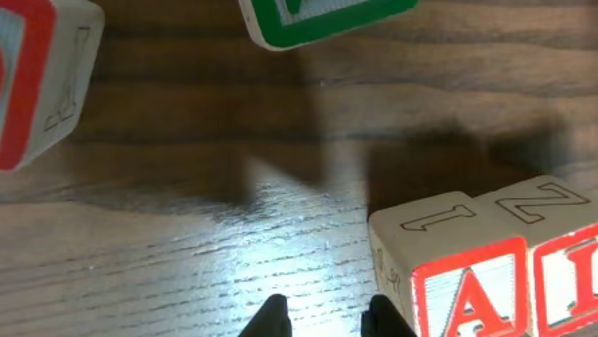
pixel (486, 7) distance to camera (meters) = 0.110
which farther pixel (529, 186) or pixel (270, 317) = pixel (529, 186)
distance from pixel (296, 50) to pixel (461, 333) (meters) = 0.079
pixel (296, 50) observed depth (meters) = 0.106
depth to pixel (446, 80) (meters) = 0.115
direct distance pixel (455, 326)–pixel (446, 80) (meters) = 0.062
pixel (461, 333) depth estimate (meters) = 0.103
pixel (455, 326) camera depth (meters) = 0.102
